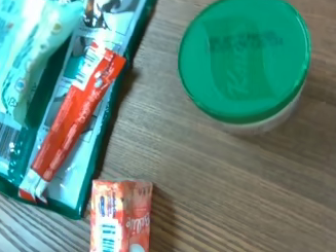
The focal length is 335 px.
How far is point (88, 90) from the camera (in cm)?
27.4
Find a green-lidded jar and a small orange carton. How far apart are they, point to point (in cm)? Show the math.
Green-lidded jar: pixel (242, 58), depth ≈ 16.8 cm
Small orange carton: pixel (120, 230), depth ≈ 22.5 cm
Difference in the image plane ≈ 11.8 cm
Depth difference = 22.5 − 16.8 = 5.7 cm
Straight-line distance = √(difference in the image plane² + depth difference²) = √(11.8² + 5.7²) = 13.1 cm
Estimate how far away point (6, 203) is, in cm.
33.3
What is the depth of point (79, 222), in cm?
29.9
